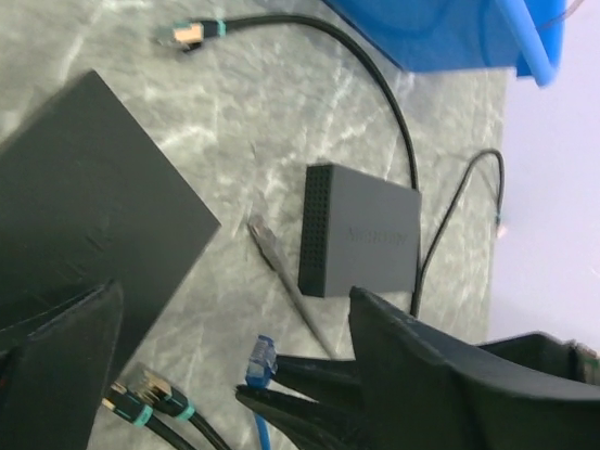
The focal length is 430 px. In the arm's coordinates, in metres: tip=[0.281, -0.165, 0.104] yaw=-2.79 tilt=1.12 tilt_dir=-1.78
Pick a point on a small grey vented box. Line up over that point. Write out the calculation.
Small grey vented box: at (359, 234)
Spot straight below the gripper: (131, 279)
Offset right in the image: about 0.203 m
Offset up in the image: about 0.024 m
Image right, in the arm's axes = (cos(yaw), sin(yaw)) = (cos(-2.79), sin(-2.79)) = (-0.939, -0.344)
Image up, in the arm's axes = (-sin(yaw), cos(yaw)) = (0.344, -0.939)
Move = offset right * image right + offset up * image up = 0.203 * (-0.939, -0.344) + 0.024 * (0.344, -0.939) = (-0.182, -0.092) m
Goal = tip + move = (0.281, -0.165) + (-0.182, -0.092) = (0.099, -0.257) m
Length of the move = sqrt((-0.182)^2 + (-0.092)^2) = 0.204 m
Lined up before moving (within 0.02 m)? 0.204 >= 0.02, so no
